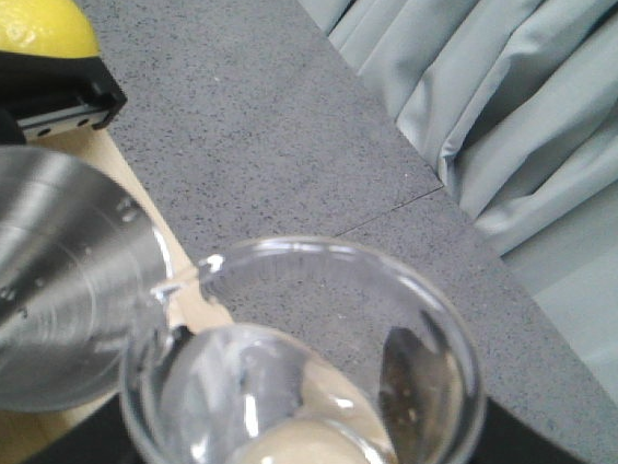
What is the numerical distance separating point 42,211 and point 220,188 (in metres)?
0.245

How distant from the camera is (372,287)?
0.574 feet

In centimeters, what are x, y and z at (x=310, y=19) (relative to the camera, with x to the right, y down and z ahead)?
(0.1, -22.4, 56.3)

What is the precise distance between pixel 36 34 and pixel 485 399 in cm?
21.4

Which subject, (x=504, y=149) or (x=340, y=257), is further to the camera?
(x=504, y=149)

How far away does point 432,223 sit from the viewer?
0.474 m

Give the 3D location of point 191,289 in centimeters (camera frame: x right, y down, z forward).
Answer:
(-2.0, 1.0, 9.2)

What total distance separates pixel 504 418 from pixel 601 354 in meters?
0.470

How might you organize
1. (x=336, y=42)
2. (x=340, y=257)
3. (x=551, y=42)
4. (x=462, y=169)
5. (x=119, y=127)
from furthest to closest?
(x=336, y=42), (x=462, y=169), (x=551, y=42), (x=119, y=127), (x=340, y=257)

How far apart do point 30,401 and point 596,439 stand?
0.460m

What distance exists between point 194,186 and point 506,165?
284 mm

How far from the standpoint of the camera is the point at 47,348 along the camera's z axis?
0.337 feet

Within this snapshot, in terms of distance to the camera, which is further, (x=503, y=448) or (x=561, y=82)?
(x=561, y=82)

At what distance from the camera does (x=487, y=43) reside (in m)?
0.452

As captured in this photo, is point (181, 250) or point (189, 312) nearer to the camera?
point (189, 312)

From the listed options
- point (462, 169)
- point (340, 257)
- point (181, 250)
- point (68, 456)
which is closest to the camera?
point (68, 456)

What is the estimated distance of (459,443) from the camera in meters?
0.072

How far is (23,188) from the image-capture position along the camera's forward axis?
96mm

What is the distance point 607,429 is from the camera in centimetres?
45.1

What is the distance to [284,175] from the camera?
0.391m

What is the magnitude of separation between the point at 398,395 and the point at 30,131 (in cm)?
13.3

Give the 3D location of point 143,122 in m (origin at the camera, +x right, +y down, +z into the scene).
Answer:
(-0.105, -0.070, 0.338)

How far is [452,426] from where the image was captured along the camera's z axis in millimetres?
77
